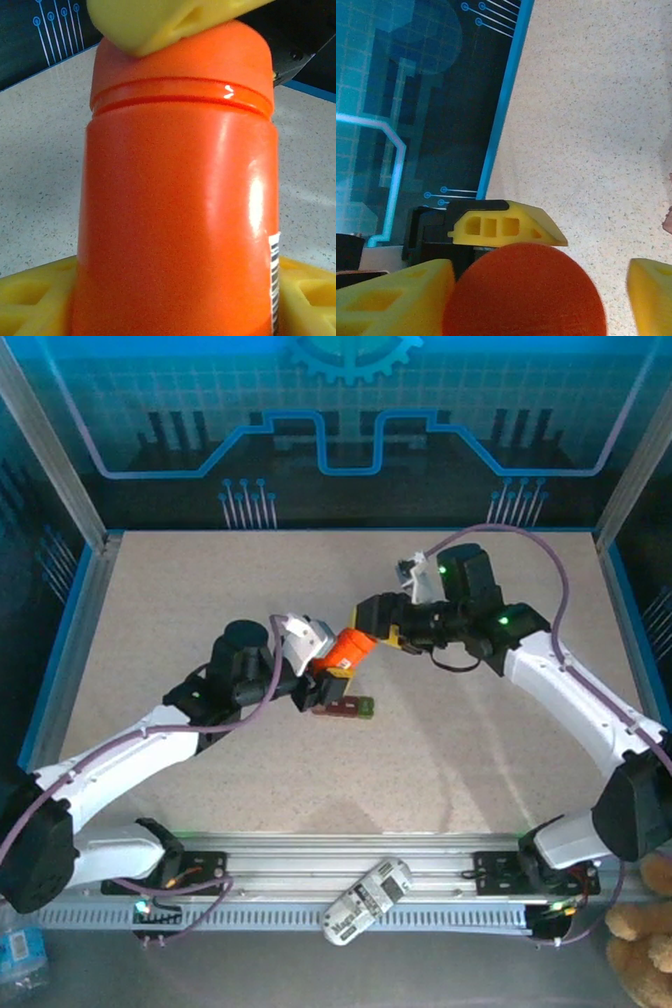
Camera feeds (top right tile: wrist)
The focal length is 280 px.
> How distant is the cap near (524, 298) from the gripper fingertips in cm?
Looks like 1.6 centimetres.
